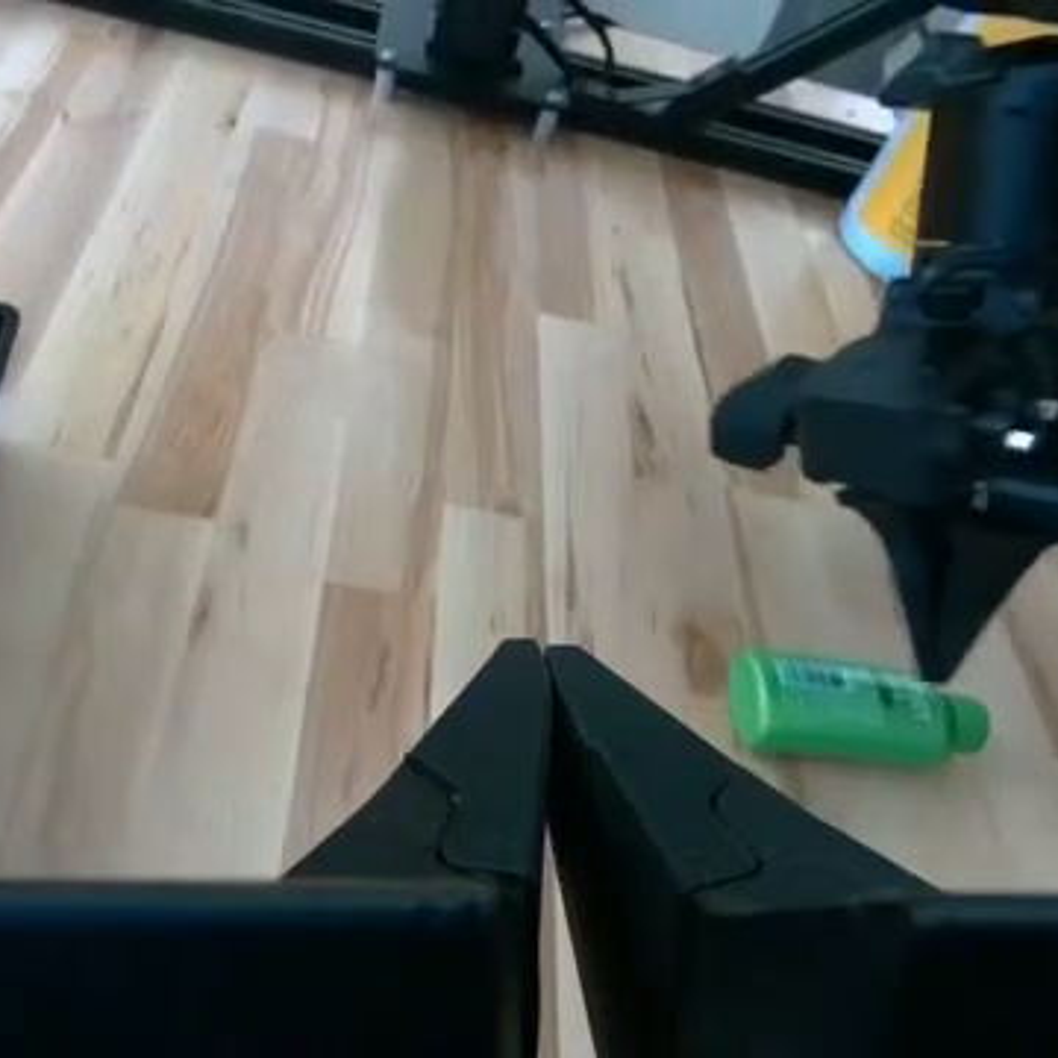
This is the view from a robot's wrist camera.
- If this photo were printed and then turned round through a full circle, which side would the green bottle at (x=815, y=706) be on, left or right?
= right
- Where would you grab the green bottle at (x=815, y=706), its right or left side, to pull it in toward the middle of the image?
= left
